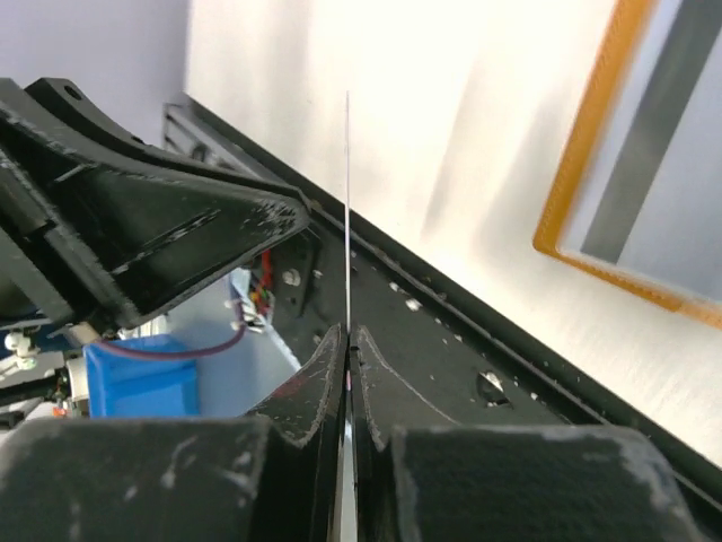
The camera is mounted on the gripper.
The z-distance from the camera to point <333, 211> is 12.5 inches.
Point <519, 244> appears at a camera distance of 7.9 inches.
The distance between the lens and point <307, 32> is 12.5 inches.
The camera sees point <207, 340> at a depth of 21.6 inches.
The distance from point <135, 343> to point <333, 211> is 17.6 inches.
The camera is separated from point <199, 46> by 19.0 inches.
The scene depth at point <492, 165> is 8.2 inches.
Point <135, 343> has a depth from the camera of 24.4 inches.
